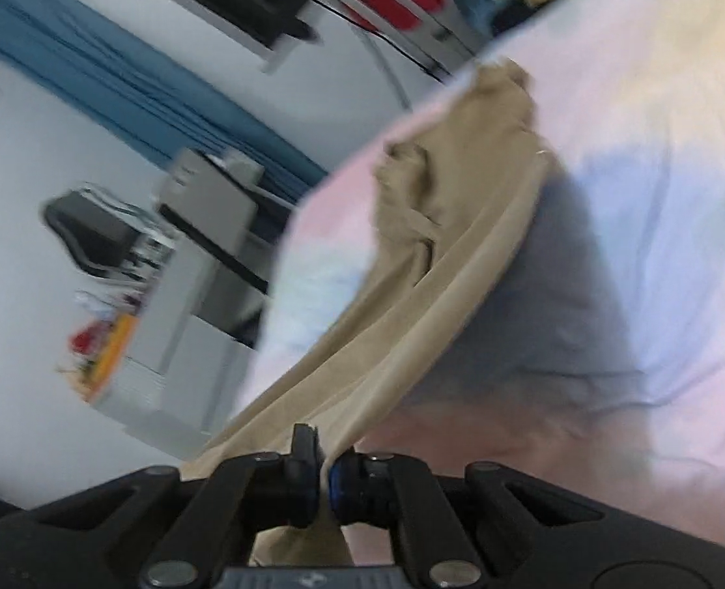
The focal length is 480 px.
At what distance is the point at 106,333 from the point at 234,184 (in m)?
0.714

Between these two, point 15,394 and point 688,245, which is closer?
point 688,245

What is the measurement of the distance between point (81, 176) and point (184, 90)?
579 millimetres

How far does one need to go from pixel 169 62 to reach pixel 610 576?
2164mm

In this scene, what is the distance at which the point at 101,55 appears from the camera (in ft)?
5.462

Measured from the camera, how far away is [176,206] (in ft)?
4.749

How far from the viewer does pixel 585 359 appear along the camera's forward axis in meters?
0.312

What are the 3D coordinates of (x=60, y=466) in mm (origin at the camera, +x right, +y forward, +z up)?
(-1022, 1345, -585)

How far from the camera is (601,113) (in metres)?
0.416

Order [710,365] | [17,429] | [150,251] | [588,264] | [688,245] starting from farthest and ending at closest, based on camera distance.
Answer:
[150,251], [17,429], [588,264], [688,245], [710,365]

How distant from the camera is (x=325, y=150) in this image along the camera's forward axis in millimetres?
2072

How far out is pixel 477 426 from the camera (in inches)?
13.93

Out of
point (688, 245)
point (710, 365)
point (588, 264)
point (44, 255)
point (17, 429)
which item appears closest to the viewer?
point (710, 365)

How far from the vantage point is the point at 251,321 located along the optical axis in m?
1.751

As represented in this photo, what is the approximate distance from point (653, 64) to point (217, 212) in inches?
56.80

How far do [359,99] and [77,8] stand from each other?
1.302 metres

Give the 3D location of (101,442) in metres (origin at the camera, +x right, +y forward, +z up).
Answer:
(-0.911, 1.467, -0.518)

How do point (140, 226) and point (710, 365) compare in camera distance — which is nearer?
point (710, 365)

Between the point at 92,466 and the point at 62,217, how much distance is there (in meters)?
0.959

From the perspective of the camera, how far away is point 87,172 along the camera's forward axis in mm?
1825

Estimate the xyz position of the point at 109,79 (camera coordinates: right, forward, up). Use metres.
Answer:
(-1.069, 1.744, 0.956)

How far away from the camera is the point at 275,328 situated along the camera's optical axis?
75.5cm

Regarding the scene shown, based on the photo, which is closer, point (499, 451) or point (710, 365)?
point (710, 365)
